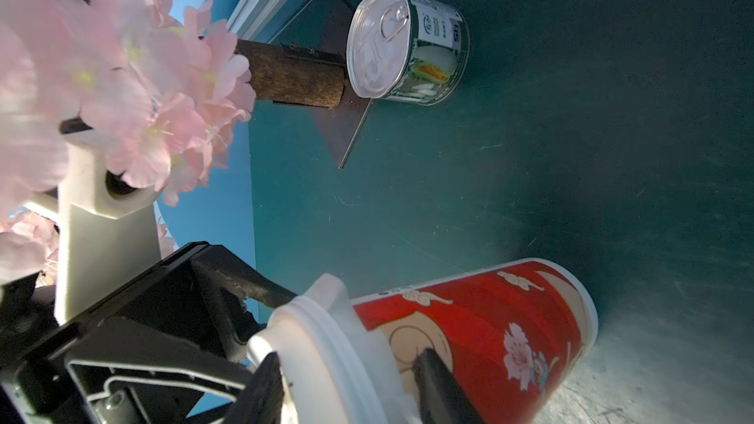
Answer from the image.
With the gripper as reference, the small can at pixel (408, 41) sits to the right.
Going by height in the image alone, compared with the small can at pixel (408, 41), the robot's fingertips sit lower.
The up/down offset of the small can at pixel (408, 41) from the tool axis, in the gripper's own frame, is 86 millimeters up.
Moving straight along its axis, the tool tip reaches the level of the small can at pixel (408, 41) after 168 millimeters.
